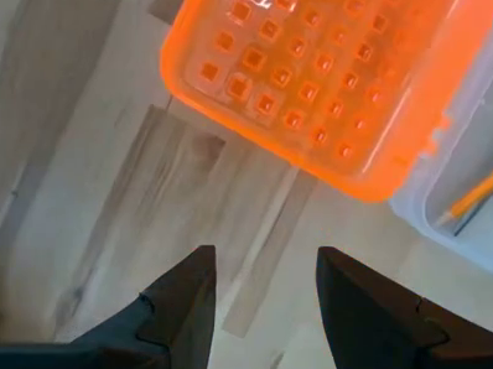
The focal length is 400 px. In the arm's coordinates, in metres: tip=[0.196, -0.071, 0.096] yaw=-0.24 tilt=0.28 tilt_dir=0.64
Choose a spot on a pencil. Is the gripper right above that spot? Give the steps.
Pencil: at (488, 186)
Going straight down, the gripper lands at: (219, 206)
Offset right in the picture ≈ 0.161 m
Offset up in the picture ≈ 0.008 m
Picture right, in the arm's axes = (cos(yaw), sin(yaw)) = (cos(-0.24), sin(-0.24)) = (0.971, -0.238)
Picture up, in the arm's axes = (-sin(yaw), cos(yaw)) = (0.238, 0.971)
Move = offset right × picture right + offset up × picture up = 0.161 × (0.971, -0.238) + 0.008 × (0.238, 0.971) = (0.158, -0.031) m
Goal = tip + move = (0.196, -0.071) + (0.158, -0.031) = (0.354, -0.102) m
Length of the move = √(0.158² + (-0.031)²) = 0.161 m
Lined up (within 0.02 m)? 0.161 ≥ 0.02, so no
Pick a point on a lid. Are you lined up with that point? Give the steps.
Lid: at (317, 57)
Going straight down, the gripper lands at: (219, 206)
Offset right in the picture ≈ 0.054 m
Offset up in the picture ≈ 0.080 m
Picture right, in the arm's axes = (cos(yaw), sin(yaw)) = (cos(-0.24), sin(-0.24)) = (0.971, -0.238)
Picture up, in the arm's axes = (-sin(yaw), cos(yaw)) = (0.238, 0.971)
Move = offset right × picture right + offset up × picture up = 0.054 × (0.971, -0.238) + 0.080 × (0.238, 0.971) = (0.071, 0.065) m
Goal = tip + move = (0.196, -0.071) + (0.071, 0.065) = (0.267, -0.006) m
Length of the move = √(0.071² + 0.065²) = 0.096 m
Lined up (within 0.02 m)? 0.096 ≥ 0.02, so no
